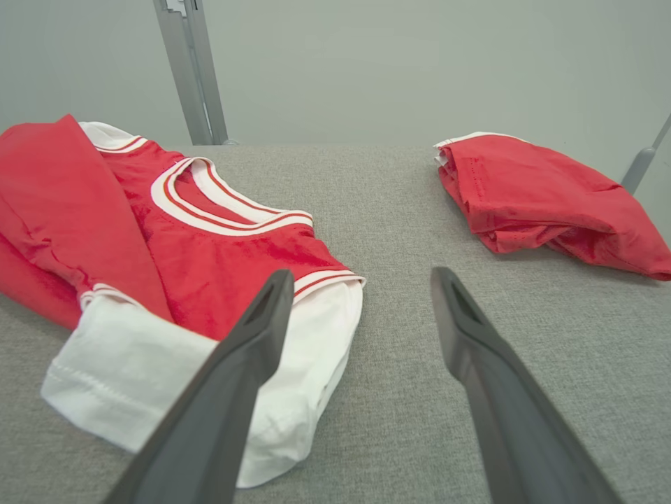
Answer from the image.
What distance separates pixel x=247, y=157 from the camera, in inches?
14.1 inches, roughly.

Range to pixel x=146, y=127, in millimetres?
I'd estimate 640 millimetres.

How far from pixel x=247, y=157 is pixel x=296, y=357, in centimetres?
I get 25.3 centimetres.

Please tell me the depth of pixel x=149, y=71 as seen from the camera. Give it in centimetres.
About 58.0 centimetres from the camera.

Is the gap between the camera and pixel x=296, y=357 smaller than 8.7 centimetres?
Nope.

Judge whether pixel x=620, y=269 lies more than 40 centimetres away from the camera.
Nope.

